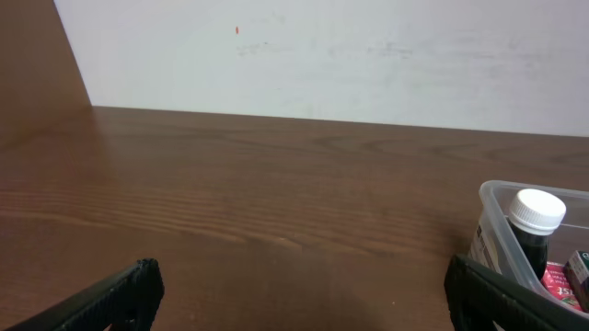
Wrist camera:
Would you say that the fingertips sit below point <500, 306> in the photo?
No.
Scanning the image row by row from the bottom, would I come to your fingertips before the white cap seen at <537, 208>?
Yes.
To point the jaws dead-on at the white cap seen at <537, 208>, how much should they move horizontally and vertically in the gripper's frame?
17.3 centimeters to the right and 4.9 centimeters down.
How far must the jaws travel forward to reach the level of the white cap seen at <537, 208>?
10.9 centimeters.
